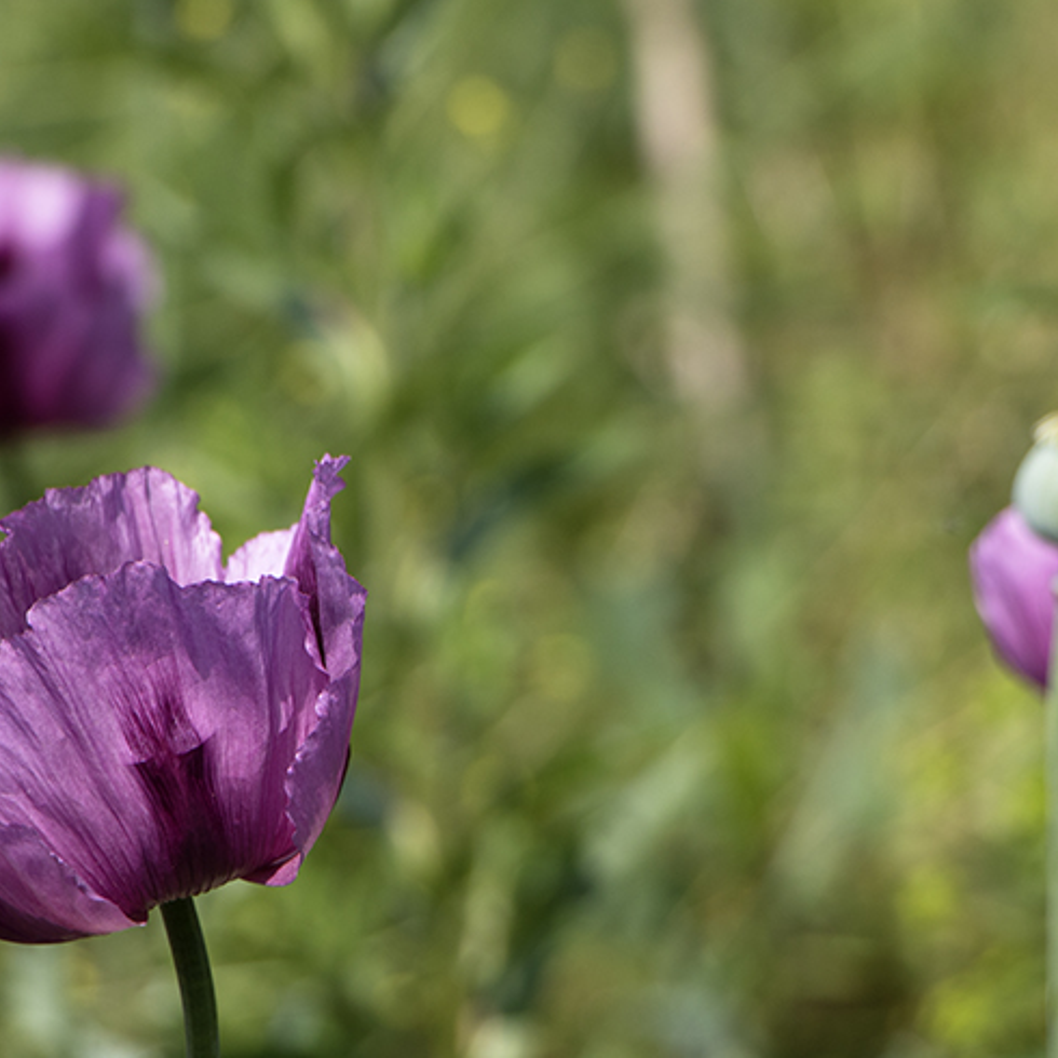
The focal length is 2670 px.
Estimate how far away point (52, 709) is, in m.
0.382
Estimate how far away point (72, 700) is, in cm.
38.2
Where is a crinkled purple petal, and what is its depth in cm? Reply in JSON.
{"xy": [337, 663], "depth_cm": 37.6}
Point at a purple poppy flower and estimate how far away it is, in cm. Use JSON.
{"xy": [80, 717], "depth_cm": 38.4}
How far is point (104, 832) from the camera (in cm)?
38.5
